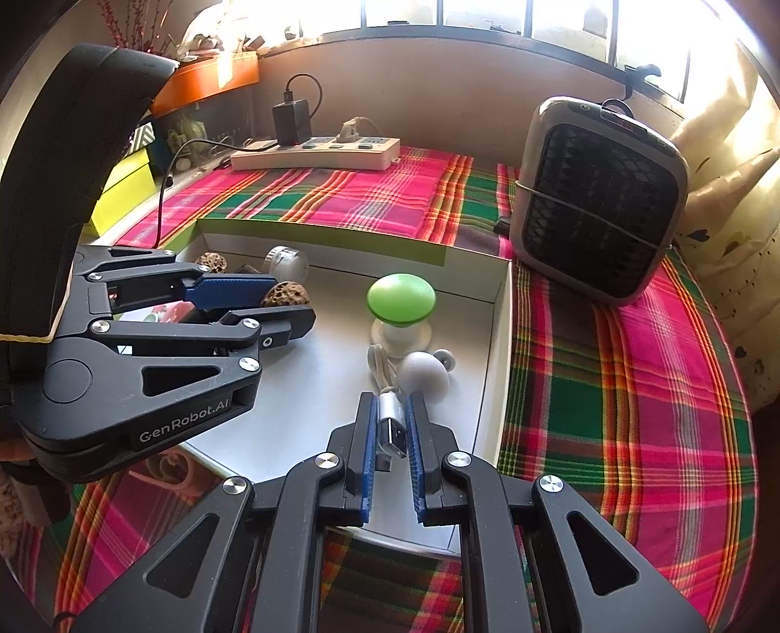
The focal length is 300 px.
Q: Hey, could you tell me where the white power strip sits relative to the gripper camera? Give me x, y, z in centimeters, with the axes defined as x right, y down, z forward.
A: (-2.2, -20.8, 31.6)
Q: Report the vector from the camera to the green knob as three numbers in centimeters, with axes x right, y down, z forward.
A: (0.7, -1.2, 13.9)
